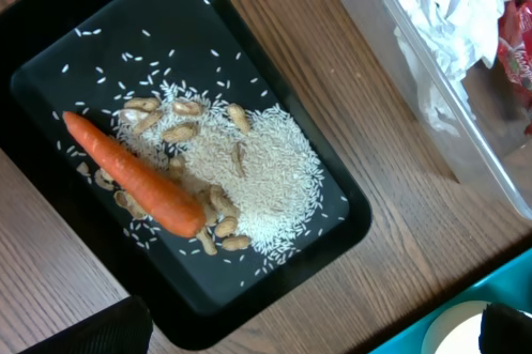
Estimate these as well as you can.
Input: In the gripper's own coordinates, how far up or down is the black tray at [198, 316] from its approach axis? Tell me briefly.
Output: Go 15.6 cm down.
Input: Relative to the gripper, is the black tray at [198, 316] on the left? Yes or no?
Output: yes
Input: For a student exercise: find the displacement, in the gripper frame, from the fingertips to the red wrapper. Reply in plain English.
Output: About 15.1 cm to the right, 5.0 cm up and 19.9 cm forward.
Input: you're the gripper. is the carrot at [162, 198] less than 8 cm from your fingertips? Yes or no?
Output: no
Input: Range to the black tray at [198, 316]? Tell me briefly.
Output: 30.1 cm or so.
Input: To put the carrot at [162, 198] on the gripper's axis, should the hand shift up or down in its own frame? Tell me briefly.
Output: The gripper should go down.
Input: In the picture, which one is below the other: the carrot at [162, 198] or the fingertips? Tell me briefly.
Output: The fingertips appear below the carrot at [162, 198] in the picture.
